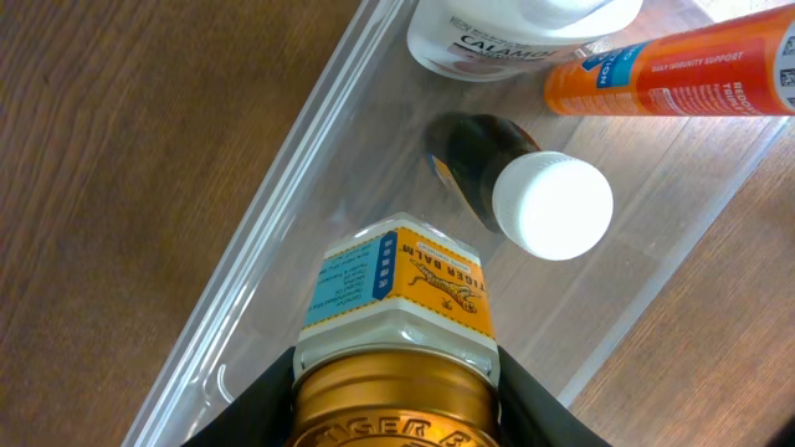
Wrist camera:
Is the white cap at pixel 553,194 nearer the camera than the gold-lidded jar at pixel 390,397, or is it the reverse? gold-lidded jar
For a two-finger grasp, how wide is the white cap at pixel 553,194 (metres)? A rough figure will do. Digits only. 0.03
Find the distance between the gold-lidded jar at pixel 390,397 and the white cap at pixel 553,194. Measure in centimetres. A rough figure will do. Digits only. 7
